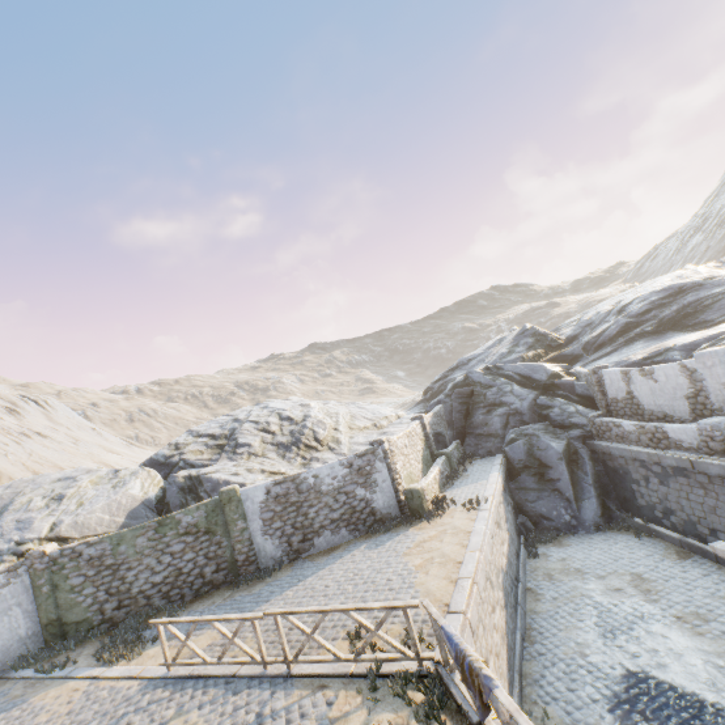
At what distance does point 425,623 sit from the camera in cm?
888

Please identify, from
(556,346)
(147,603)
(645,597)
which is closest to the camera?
(645,597)

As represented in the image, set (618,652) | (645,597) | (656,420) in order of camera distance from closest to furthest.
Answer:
(618,652) < (645,597) < (656,420)

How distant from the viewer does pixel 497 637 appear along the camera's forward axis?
10.5 m

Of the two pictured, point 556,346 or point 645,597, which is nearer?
point 645,597

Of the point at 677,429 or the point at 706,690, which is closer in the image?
the point at 706,690

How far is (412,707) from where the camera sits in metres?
6.68

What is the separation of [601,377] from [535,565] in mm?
8945

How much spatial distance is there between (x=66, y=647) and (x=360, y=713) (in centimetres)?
1169

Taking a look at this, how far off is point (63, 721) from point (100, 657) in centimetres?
245

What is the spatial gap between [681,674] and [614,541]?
7338 millimetres

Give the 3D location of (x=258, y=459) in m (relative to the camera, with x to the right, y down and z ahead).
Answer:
(-5.38, 5.06, 21.31)

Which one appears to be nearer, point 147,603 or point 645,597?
point 645,597

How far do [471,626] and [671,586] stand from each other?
8.58 m

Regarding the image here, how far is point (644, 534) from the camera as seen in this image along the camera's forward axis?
16.5 m

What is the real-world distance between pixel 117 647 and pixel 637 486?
19062mm

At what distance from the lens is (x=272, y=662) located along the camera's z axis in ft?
28.3

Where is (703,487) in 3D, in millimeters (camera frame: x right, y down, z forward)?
(11112, 4118, 13955)

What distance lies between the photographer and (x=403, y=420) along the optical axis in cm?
2802

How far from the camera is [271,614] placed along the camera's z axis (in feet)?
28.2

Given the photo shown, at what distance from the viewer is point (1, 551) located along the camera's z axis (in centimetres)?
1430

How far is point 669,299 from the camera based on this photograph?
27.6m

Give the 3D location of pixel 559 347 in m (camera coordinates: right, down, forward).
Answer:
(14.56, -1.04, 31.54)
